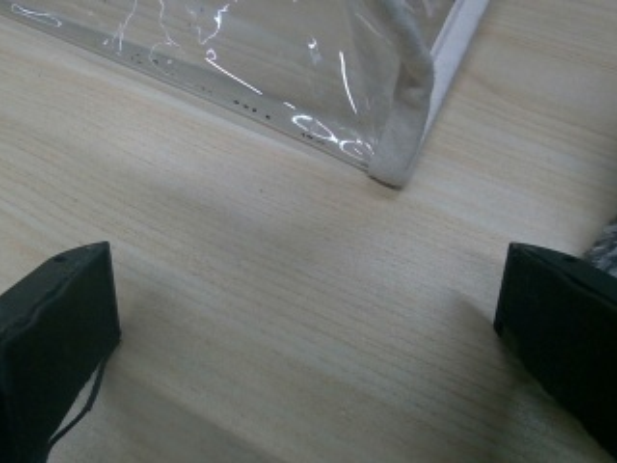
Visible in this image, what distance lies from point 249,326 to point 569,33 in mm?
152

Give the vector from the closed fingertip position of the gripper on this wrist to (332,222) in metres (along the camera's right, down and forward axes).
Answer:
(0.008, -0.009, 0.000)

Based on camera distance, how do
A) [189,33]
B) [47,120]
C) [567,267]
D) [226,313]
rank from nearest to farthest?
[567,267]
[226,313]
[47,120]
[189,33]

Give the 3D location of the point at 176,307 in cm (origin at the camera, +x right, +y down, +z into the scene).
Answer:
(-3.2, 1.8, 9.8)

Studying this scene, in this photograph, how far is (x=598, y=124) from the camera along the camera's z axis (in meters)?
0.14

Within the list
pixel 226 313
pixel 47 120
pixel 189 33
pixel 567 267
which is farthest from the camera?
pixel 189 33

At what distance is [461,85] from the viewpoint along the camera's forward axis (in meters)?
0.14

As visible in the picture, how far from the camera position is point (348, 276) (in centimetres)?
10.6

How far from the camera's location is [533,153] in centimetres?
13.0

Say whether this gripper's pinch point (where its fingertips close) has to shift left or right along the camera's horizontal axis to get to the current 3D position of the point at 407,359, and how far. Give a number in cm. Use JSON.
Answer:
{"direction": "right", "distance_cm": 2.4}

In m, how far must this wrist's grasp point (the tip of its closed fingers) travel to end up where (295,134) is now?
0.04

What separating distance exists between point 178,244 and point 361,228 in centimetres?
4.8

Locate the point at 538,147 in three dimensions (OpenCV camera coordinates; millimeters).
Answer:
(68, -25, 131)

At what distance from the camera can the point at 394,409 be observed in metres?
0.09

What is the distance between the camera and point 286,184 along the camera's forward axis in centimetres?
11.7

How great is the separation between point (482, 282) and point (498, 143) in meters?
0.05

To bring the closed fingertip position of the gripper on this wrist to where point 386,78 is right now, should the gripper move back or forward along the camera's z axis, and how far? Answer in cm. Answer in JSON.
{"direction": "forward", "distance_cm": 2.7}

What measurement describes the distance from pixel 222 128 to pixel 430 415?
3.69 inches

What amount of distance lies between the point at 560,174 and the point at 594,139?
0.02 m

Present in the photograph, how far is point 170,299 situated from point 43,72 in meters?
0.09

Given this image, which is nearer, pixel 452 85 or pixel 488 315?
pixel 488 315

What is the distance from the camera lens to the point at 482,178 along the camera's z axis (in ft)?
0.41

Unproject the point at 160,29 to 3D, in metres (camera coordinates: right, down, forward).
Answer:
(-0.052, -0.071, 0.143)

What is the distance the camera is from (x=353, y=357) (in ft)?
0.32

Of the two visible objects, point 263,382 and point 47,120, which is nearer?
point 263,382

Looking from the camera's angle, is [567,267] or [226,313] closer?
[567,267]

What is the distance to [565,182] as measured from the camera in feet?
0.41
